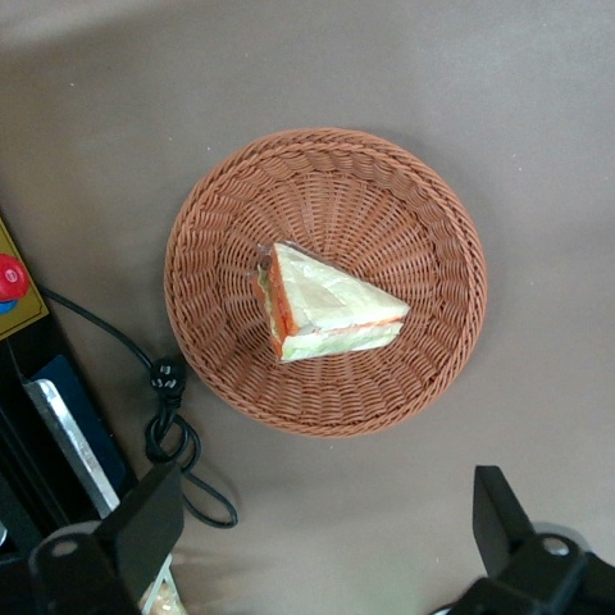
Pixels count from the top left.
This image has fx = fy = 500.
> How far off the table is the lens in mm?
492 mm.
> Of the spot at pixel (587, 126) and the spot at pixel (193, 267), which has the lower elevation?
The spot at pixel (587, 126).
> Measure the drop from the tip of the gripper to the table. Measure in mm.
355 mm.
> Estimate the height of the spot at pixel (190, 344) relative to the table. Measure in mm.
53 mm.
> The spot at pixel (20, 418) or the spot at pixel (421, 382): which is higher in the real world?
The spot at pixel (20, 418).
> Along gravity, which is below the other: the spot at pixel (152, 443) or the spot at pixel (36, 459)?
The spot at pixel (152, 443).
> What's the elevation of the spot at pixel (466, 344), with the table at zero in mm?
51 mm.
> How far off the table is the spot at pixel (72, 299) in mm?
0 mm.
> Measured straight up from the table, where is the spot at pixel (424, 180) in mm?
54 mm.
